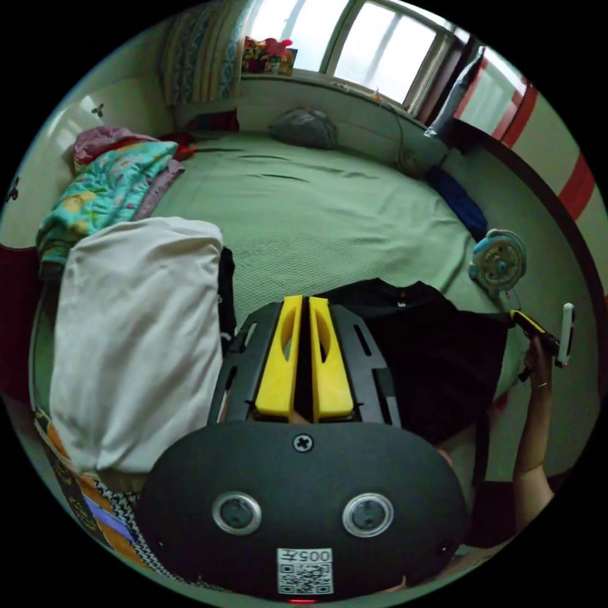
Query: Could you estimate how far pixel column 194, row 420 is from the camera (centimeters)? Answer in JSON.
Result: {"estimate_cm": 19.1}
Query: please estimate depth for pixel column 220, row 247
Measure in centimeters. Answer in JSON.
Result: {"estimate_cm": 26.0}
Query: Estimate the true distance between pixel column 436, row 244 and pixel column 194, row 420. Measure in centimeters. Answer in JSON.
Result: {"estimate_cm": 111.8}
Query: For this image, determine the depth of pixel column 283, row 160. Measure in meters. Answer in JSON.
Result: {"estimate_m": 0.799}
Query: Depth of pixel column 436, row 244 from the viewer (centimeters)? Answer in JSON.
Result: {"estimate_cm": 74.5}
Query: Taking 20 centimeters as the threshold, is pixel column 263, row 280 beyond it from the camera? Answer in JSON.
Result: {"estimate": true}
